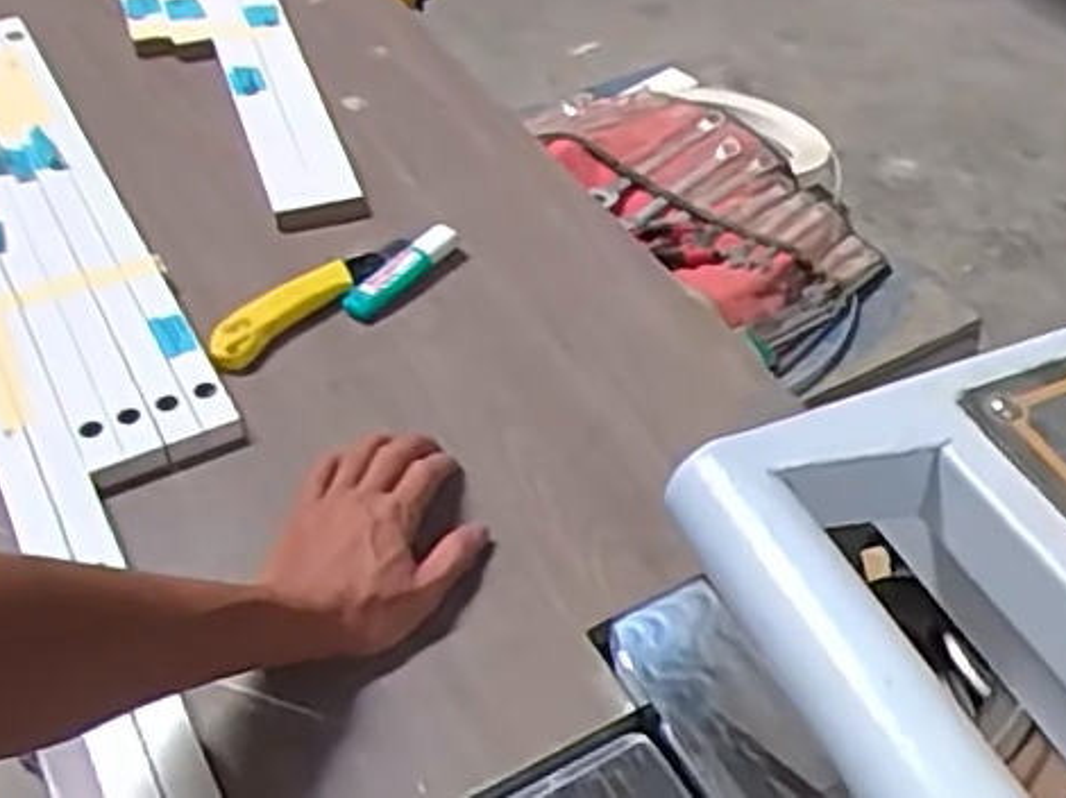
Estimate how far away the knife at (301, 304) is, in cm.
87.2
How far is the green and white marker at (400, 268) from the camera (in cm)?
90.2
